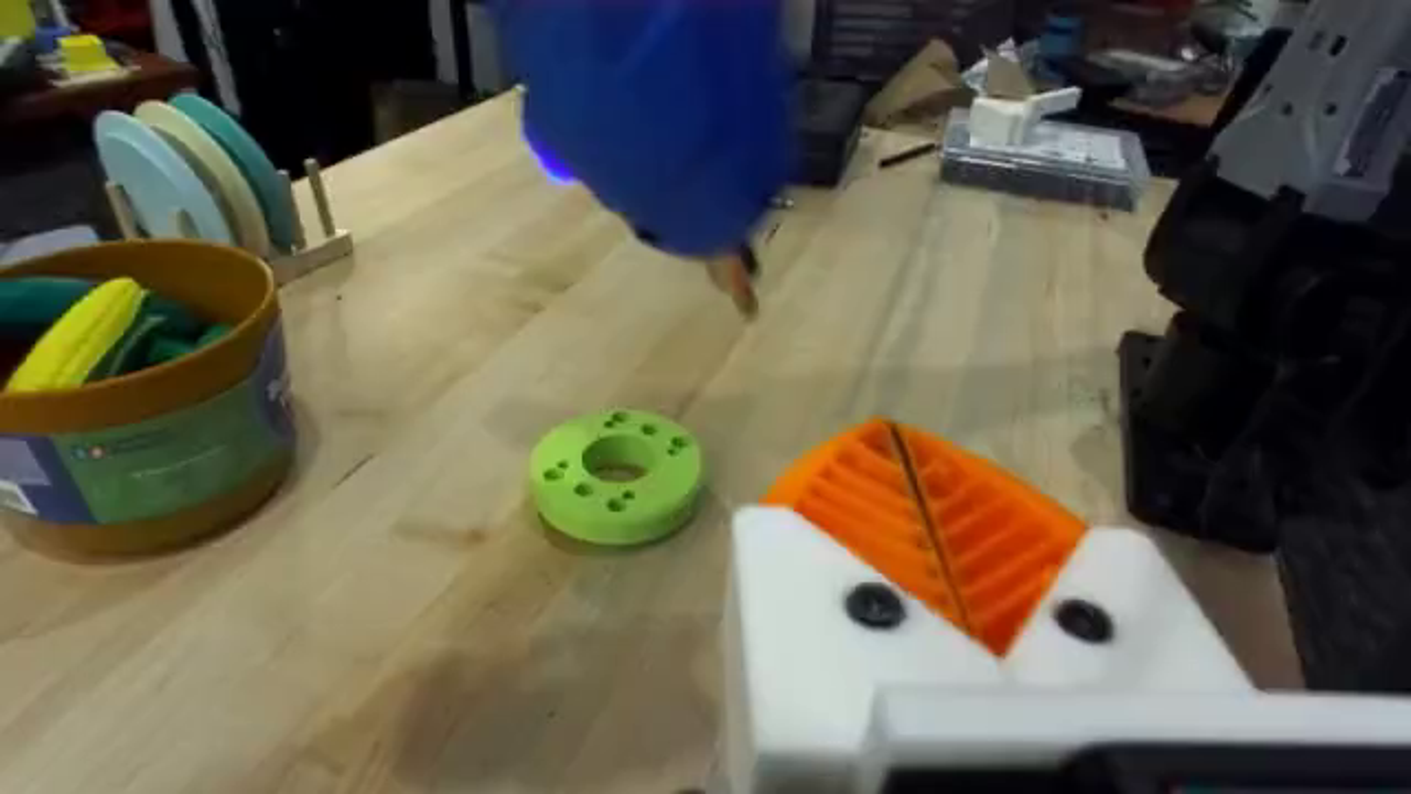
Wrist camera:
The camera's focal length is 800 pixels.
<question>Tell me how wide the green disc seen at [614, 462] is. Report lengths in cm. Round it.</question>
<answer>8 cm.</answer>
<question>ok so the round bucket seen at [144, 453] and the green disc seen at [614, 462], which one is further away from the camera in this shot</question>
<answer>The green disc.</answer>
